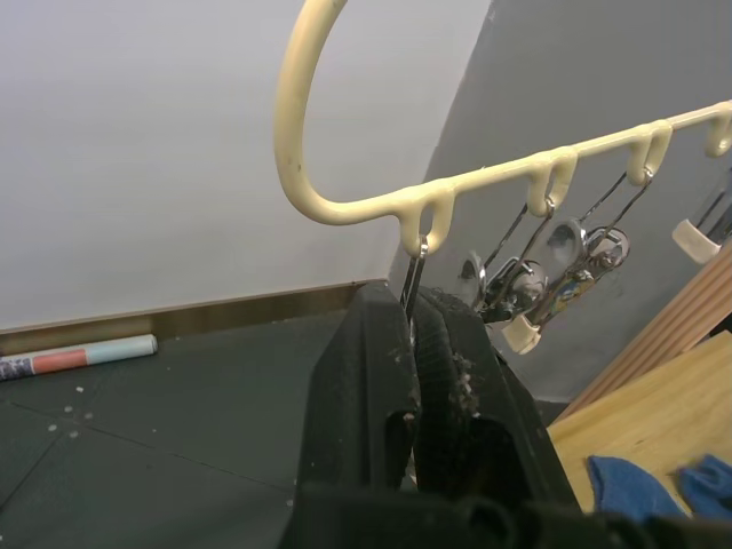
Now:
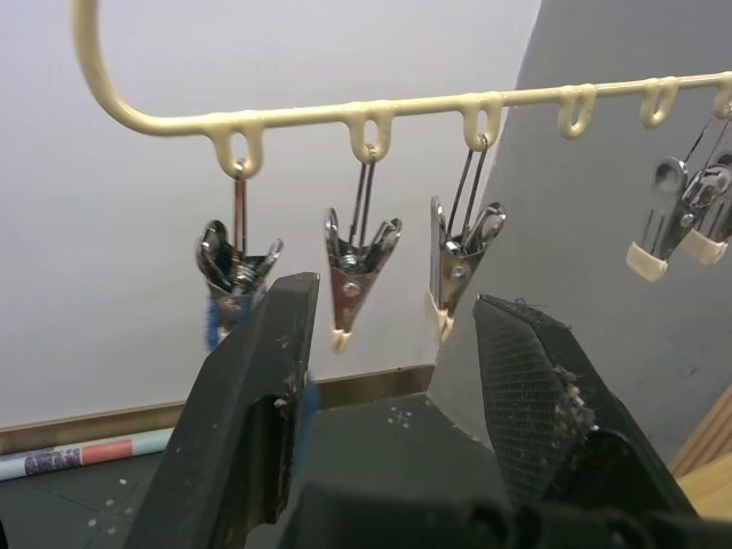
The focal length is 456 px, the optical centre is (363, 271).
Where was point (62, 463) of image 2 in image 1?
[12, 373]
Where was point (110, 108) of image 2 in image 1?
moved
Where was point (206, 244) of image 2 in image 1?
moved
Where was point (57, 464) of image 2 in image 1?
[7, 374]
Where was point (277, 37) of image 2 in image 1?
out of view
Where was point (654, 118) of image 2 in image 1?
moved
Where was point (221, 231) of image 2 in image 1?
moved
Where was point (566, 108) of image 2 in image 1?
moved
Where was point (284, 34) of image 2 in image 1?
out of view
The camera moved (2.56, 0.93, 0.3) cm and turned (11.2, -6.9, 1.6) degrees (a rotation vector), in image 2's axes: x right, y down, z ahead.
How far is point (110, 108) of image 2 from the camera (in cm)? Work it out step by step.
Match in image 1: it moved, so can't triangulate
Depth ≈ 14.1 cm
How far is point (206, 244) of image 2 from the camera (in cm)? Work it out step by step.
Match in image 1: it moved, so can't triangulate
Depth ≈ 16.9 cm
